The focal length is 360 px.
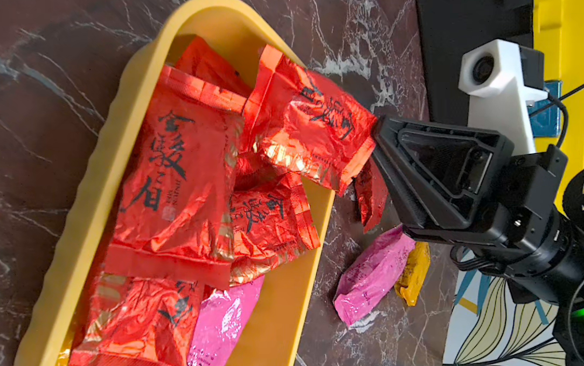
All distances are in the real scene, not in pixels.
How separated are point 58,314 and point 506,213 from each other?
25.0 cm

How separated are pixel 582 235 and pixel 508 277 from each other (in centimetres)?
5.4

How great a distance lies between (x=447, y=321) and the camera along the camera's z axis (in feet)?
2.442

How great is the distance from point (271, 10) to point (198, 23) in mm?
126

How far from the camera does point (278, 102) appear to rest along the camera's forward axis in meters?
0.210

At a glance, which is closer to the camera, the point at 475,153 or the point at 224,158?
the point at 224,158

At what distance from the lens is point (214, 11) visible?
18.8 centimetres

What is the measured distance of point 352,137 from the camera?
24.7cm

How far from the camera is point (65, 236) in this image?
166 mm

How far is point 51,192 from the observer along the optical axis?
0.585 ft

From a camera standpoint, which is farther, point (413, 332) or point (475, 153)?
point (413, 332)

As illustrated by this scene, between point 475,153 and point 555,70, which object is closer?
point 475,153

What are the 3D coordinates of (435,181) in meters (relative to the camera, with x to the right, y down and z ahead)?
(0.090, 0.000, 0.251)

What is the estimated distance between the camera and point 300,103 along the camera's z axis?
0.215 metres

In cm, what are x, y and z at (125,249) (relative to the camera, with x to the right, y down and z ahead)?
(-7.0, 2.6, 14.2)

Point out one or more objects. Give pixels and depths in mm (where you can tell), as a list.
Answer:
- crinkly red foil tea bag (311, 130): 226 mm
- mustard-yellow plastic storage box (84, 188)

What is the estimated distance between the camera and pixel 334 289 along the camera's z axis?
413 mm

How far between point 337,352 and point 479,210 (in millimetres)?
250
